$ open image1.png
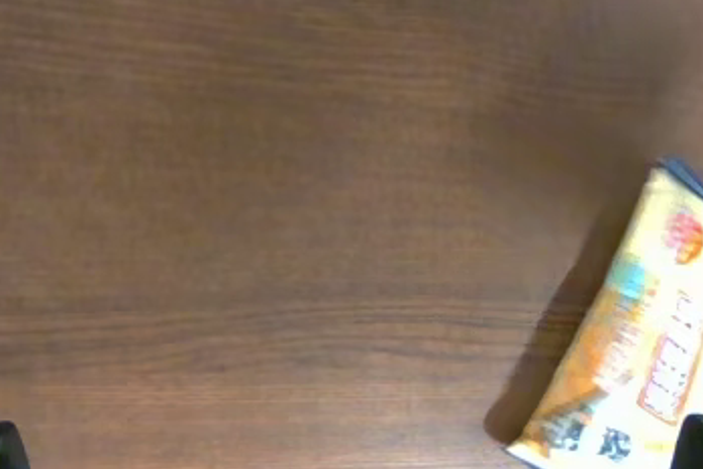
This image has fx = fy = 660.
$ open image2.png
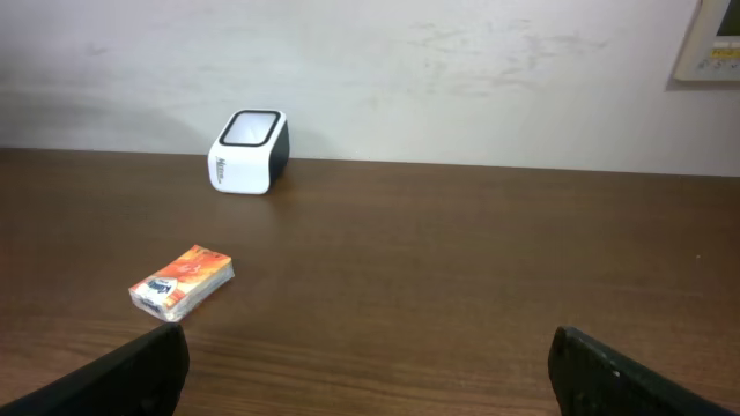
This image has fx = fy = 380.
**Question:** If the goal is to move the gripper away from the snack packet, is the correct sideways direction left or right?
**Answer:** right

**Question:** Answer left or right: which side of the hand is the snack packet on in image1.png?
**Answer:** right

